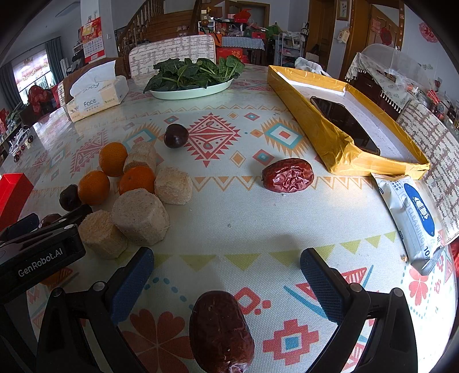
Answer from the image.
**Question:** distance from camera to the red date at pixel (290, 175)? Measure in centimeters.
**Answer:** Somewhere near 13.0 cm.

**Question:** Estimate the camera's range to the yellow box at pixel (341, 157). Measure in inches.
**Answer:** Estimated at 5.4 in.

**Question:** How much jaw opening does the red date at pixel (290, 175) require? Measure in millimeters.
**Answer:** The red date at pixel (290, 175): about 27 mm.

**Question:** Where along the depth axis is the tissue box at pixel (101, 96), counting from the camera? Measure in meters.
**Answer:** Its depth is about 0.251 m.

